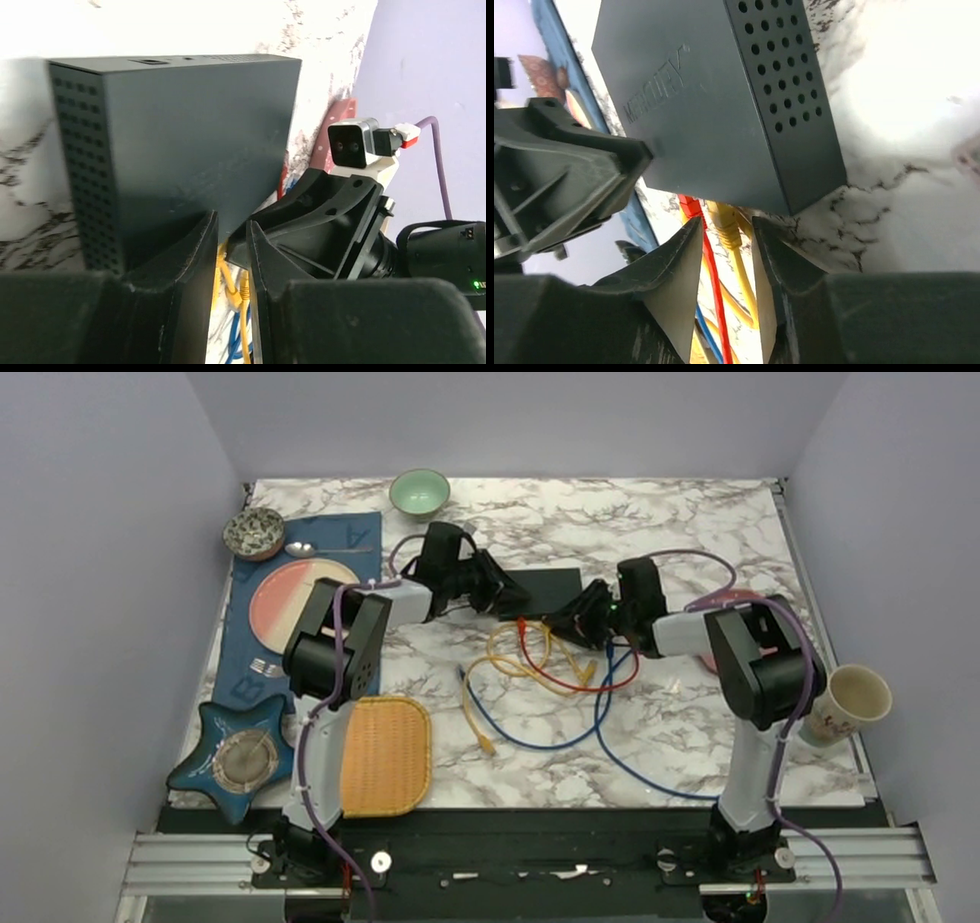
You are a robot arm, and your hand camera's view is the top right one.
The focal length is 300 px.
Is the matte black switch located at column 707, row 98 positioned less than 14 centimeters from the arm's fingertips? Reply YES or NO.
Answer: YES
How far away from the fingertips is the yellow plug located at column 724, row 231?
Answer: approximately 0.2 inches
